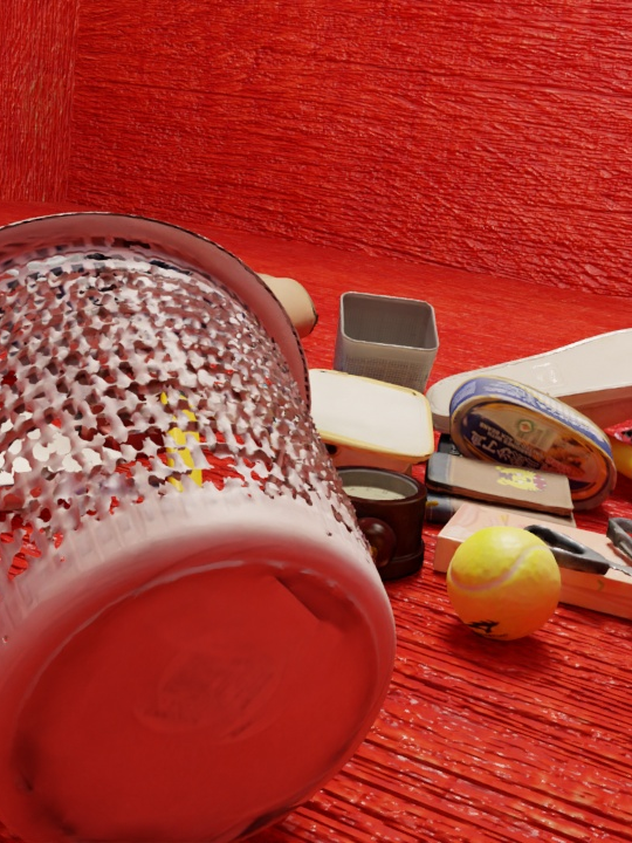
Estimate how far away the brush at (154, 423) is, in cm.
87.3
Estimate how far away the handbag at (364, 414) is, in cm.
86.7
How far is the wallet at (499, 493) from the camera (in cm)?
83.3
